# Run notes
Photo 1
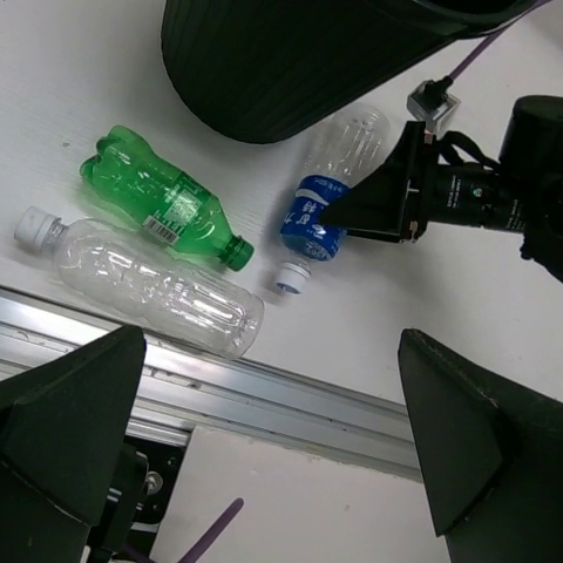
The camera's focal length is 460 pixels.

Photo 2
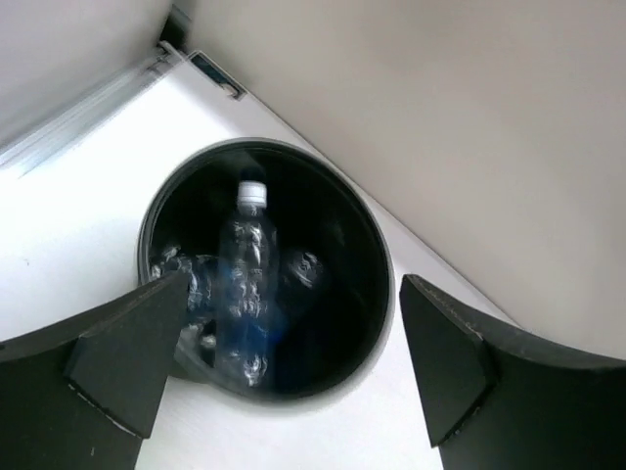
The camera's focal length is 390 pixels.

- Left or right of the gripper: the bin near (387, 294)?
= right
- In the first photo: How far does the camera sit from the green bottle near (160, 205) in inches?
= 15.0
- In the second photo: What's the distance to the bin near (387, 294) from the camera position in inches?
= 14.8
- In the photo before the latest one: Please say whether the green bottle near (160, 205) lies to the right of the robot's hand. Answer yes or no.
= No
